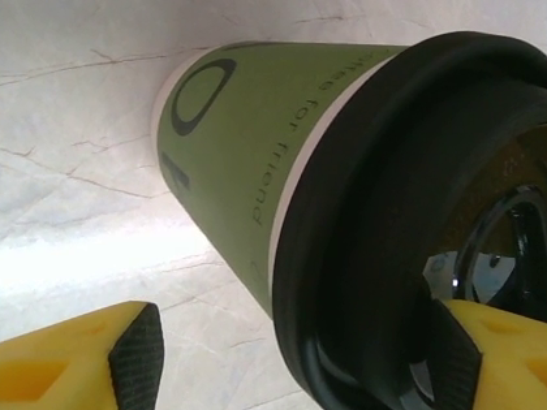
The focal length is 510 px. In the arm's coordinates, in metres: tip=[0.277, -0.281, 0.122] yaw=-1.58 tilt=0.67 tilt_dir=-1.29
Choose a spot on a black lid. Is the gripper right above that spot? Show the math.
Black lid: at (401, 211)
Where the gripper would land: (292, 327)
Offset right in the image ~ 0.013 m
Offset up in the image ~ 0.024 m
Image right, in the arm's axes = (cos(yaw), sin(yaw)) = (cos(-1.58), sin(-1.58)) = (-0.009, -1.000)
Image up, in the arm's axes = (-sin(yaw), cos(yaw)) = (1.000, -0.009)
Move = offset right * image right + offset up * image up = 0.013 * (-0.009, -1.000) + 0.024 * (1.000, -0.009) = (0.024, -0.013) m
Target = tip + move = (0.277, -0.281) + (0.024, -0.013) = (0.301, -0.294) m
Length of the move = sqrt(0.024**2 + (-0.013)**2) = 0.027 m
Lined up (within 0.02 m)? 0.027 >= 0.02, so no
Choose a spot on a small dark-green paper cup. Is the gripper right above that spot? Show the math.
Small dark-green paper cup: at (258, 133)
Where the gripper would land: (292, 327)
Offset right in the image ~ 0.011 m (measured in the arm's xy plane; from this camera angle, the point appears left of the landing spot)
Offset up in the image ~ 0.029 m
Image right, in the arm's axes = (cos(yaw), sin(yaw)) = (cos(-1.58), sin(-1.58)) = (-0.009, -1.000)
Image up, in the arm's axes = (-sin(yaw), cos(yaw)) = (1.000, -0.009)
Move = offset right * image right + offset up * image up = 0.011 * (-0.009, -1.000) + 0.029 * (1.000, -0.009) = (0.029, -0.011) m
Target = tip + move = (0.277, -0.281) + (0.029, -0.011) = (0.306, -0.292) m
Length of the move = sqrt(0.029**2 + (-0.011)**2) = 0.031 m
Lined up (within 0.02 m)? 0.031 >= 0.02, so no
